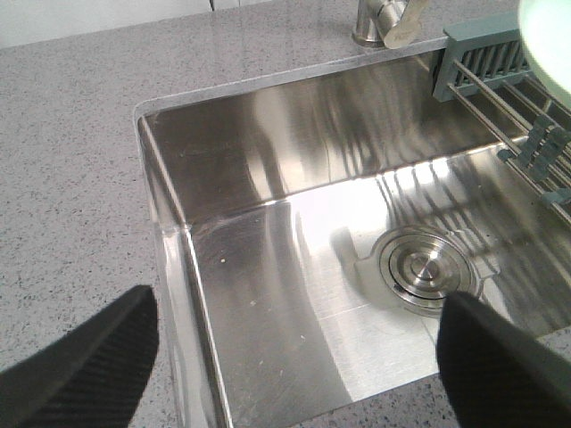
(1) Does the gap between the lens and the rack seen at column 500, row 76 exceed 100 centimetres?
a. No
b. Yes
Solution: a
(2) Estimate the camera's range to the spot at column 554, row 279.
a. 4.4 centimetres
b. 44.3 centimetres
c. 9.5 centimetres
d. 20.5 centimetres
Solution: b
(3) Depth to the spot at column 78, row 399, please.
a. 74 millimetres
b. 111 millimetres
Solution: a
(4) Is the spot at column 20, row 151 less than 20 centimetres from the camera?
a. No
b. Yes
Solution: a
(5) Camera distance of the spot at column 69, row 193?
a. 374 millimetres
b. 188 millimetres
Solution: a
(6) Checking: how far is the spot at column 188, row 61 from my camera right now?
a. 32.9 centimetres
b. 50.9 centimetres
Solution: b
